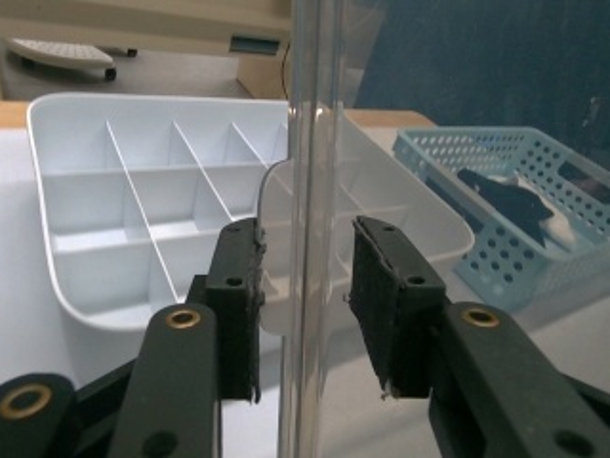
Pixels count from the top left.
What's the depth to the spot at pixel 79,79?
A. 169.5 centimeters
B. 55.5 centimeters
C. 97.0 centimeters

A

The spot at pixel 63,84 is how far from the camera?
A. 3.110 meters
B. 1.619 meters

B

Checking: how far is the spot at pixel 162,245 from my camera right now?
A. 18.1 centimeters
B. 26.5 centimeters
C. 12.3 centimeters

B

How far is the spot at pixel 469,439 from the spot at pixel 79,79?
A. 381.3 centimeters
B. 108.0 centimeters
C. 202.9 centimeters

C

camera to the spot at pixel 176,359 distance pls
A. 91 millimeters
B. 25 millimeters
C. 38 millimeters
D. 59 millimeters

D

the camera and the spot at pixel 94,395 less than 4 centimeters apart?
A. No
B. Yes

A

